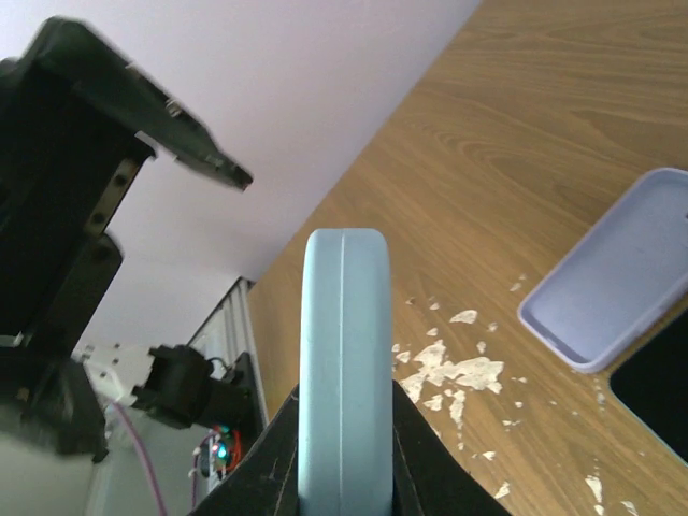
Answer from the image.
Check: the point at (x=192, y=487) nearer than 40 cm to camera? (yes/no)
no
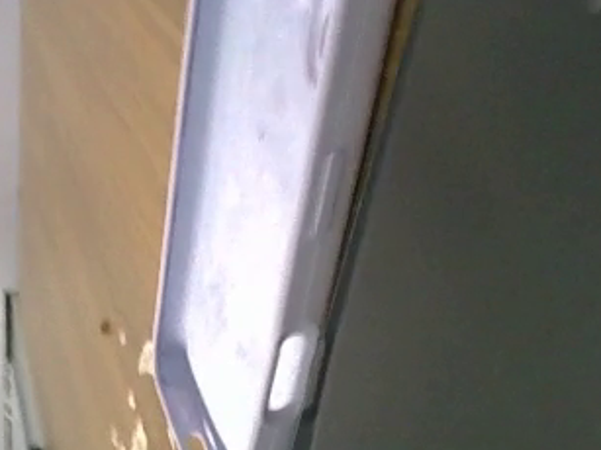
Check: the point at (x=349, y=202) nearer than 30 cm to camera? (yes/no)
yes
